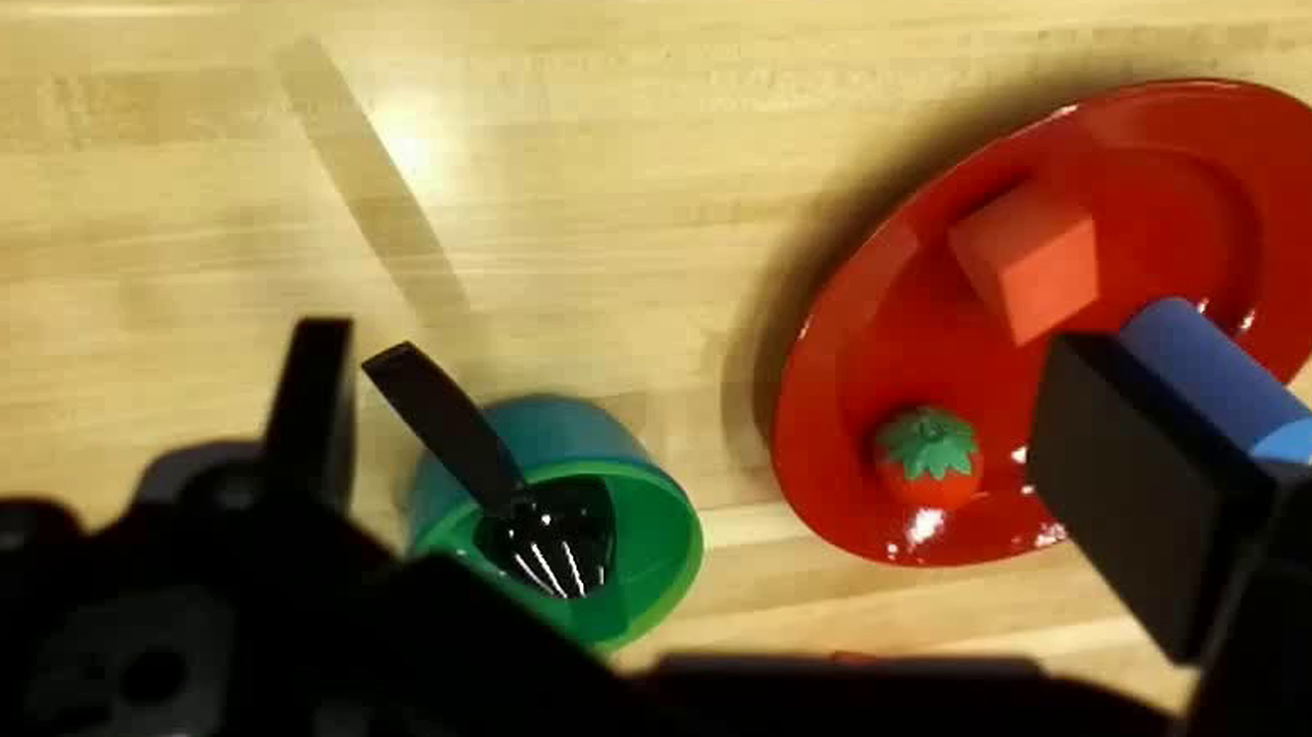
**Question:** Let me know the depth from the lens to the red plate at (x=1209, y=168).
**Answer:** About 19.5in

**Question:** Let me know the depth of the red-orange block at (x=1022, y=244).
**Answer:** About 17.6in

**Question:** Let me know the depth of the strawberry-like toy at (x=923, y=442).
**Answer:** About 21.0in

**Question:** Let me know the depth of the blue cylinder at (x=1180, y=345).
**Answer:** About 20.2in

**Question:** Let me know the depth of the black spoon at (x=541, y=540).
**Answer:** About 18.3in

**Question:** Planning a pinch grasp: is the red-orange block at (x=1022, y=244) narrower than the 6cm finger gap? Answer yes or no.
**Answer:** Yes

